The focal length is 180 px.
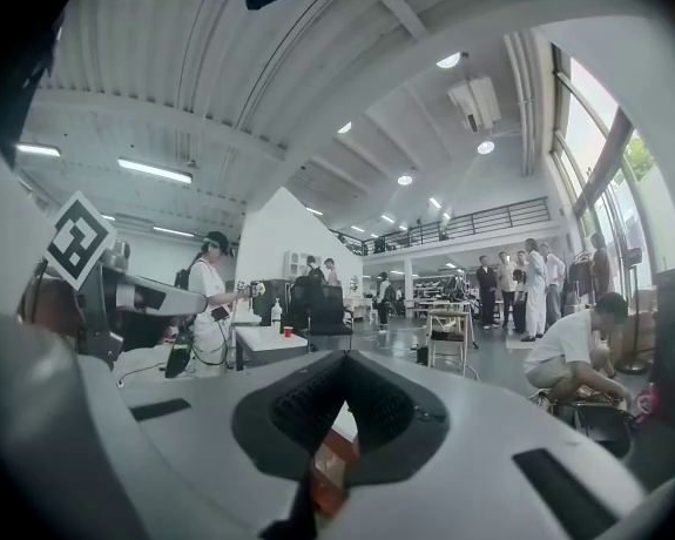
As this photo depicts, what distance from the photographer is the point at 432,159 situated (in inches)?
214.35

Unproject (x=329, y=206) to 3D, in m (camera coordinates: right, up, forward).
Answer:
(-0.458, 3.373, 8.974)

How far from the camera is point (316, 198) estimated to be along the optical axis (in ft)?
27.690

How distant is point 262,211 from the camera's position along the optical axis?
376.9 cm

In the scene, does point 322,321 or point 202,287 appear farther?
point 322,321

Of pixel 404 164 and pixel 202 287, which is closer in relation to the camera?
pixel 202 287

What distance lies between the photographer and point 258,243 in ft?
11.900

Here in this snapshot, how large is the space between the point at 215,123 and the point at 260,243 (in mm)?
2514

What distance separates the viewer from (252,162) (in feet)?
7.329

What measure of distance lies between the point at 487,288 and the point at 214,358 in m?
4.900

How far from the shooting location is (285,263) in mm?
4164

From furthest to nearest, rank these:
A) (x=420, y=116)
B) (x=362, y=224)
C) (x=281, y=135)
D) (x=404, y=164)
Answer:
1. (x=362, y=224)
2. (x=404, y=164)
3. (x=420, y=116)
4. (x=281, y=135)

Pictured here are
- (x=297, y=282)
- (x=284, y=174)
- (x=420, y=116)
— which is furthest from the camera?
(x=420, y=116)

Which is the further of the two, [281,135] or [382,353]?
[382,353]

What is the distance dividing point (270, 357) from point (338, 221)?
898.1 centimetres

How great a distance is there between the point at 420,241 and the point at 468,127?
4.229 meters

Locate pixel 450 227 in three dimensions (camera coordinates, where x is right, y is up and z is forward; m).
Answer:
(4.019, 1.519, 5.495)

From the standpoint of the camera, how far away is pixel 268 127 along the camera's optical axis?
1626 mm

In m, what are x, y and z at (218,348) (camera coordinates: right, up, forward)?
(-0.910, -0.600, 1.171)

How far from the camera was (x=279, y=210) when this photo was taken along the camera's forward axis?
13.845 ft

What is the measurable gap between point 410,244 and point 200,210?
23.289ft

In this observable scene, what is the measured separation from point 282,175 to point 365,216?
21.567 ft

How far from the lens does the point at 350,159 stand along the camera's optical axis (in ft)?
20.261
